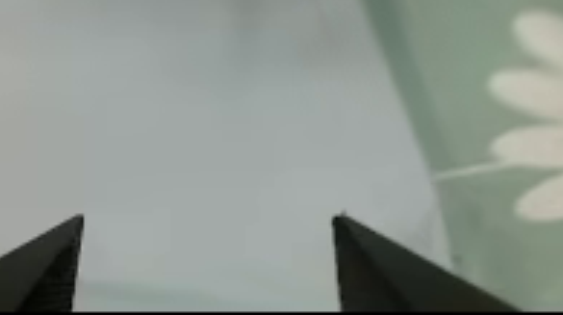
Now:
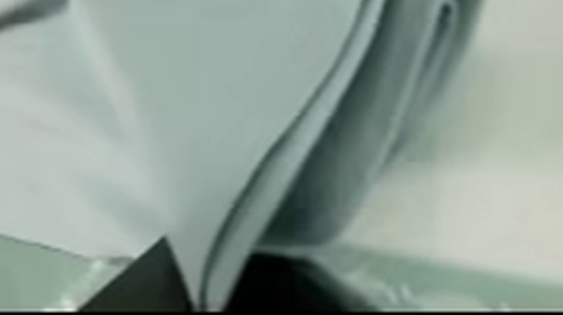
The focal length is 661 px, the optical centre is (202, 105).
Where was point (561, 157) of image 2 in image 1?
out of view
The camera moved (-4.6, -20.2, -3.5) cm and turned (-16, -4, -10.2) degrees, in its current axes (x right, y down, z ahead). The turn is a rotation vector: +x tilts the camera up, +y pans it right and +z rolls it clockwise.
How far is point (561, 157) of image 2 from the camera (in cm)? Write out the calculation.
In image 1: out of view, so can't triangulate
Depth by eye ~ 20.7 cm
